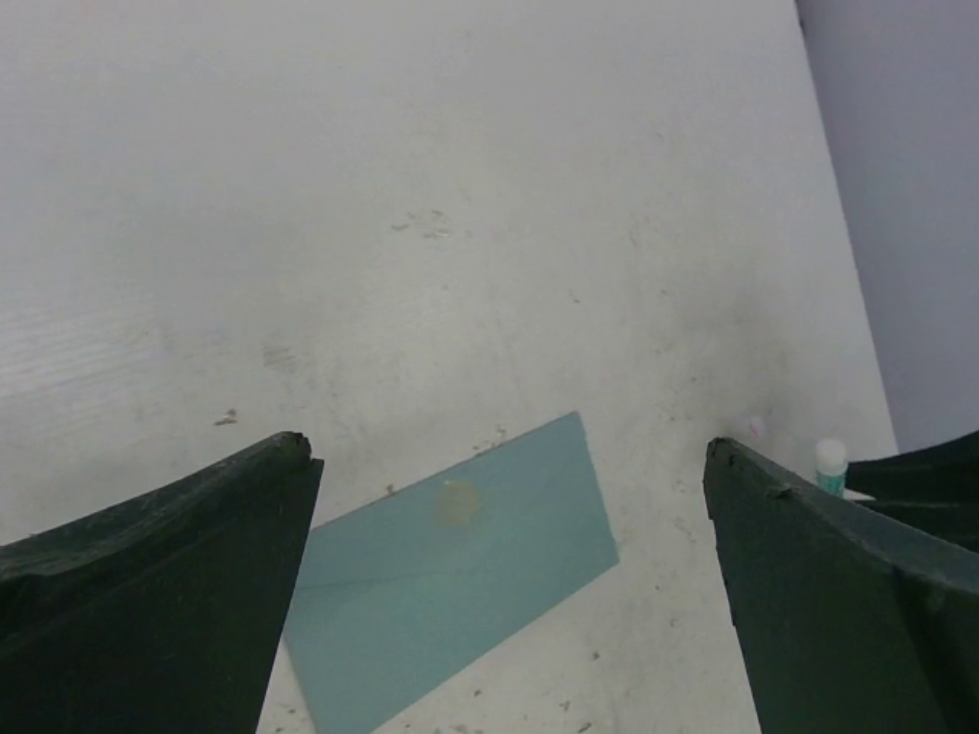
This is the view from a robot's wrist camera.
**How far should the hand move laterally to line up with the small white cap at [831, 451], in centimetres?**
right by 20.7 cm

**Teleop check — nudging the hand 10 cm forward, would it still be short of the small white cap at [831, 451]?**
yes

